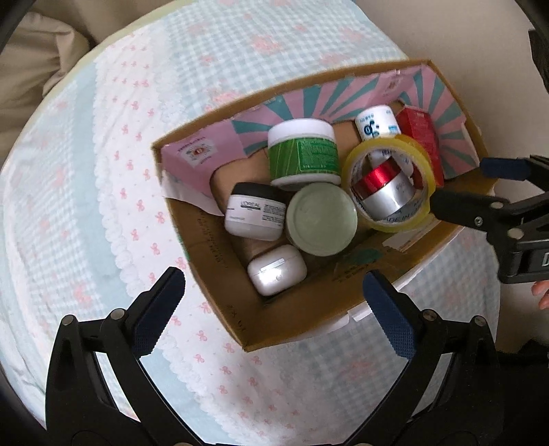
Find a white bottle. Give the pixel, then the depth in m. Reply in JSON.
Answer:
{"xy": [377, 125], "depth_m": 0.179}

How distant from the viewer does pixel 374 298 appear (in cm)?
8.9

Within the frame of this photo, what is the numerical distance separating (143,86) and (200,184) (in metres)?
0.194

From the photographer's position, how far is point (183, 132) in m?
0.131

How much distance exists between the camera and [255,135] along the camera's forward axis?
17.4 centimetres

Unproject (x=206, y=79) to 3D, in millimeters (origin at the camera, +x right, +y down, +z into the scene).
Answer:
(-81, -164, 208)

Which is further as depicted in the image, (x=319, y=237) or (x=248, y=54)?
(x=248, y=54)

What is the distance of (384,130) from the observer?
176mm

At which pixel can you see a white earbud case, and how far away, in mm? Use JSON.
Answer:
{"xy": [276, 269], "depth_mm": 180}

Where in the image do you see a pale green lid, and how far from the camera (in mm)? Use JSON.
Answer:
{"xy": [321, 220], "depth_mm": 144}

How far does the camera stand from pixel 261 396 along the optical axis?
0.184 meters

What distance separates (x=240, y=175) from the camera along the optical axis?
0.204 meters

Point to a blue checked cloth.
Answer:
(86, 206)

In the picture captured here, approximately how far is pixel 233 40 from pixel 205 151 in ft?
0.637

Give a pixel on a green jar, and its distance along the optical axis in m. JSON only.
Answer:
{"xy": [302, 154], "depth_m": 0.156}

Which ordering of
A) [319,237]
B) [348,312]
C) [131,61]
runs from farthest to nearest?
[131,61] → [319,237] → [348,312]

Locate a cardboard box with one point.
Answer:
[309, 305]

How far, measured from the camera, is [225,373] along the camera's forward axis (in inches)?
7.39

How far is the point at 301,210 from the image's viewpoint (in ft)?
0.472

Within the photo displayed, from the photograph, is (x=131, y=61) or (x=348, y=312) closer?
(x=348, y=312)

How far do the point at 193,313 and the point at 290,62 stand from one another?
0.307m

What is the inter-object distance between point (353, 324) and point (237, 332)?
141mm

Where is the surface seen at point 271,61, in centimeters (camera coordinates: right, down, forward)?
(-0.2, -18.5, 20.7)
